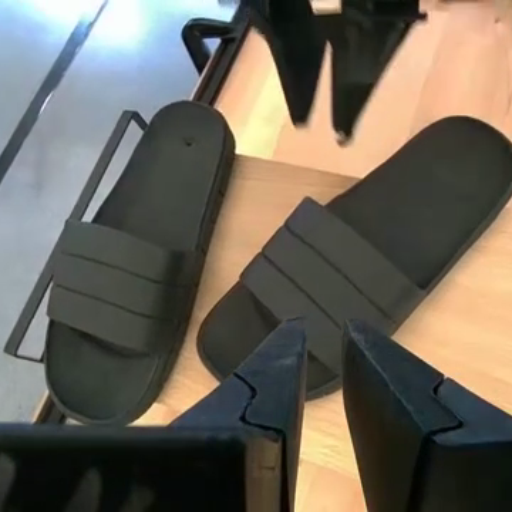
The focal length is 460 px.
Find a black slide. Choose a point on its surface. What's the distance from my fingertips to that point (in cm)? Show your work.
Where the fingertips would meet: at (319, 340), depth ≈ 11.0 cm
Black slide: at (363, 251), depth ≈ 27.0 cm
Ahead = object depth - fingertip depth = 27.0 - 11.0 = 16.0 cm
Right of the fingertips ≈ 4.0 cm
Down from the fingertips ≈ -2.5 cm
Straight-line distance = sqrt(ahead^2 + right^2 + down^2) = sqrt(16.0^2 + 4.0^2 + (-2.5)^2) = 16.7 cm
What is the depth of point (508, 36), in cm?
54.3
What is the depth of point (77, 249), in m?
0.302
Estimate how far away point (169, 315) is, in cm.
29.9
